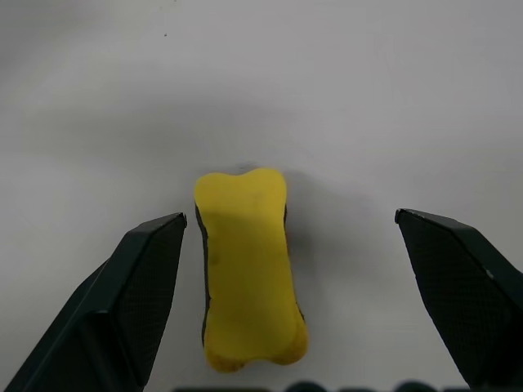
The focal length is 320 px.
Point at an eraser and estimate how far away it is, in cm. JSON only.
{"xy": [247, 268], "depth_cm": 11.5}
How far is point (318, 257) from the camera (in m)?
0.14
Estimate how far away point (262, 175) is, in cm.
13.1
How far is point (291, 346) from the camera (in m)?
0.11
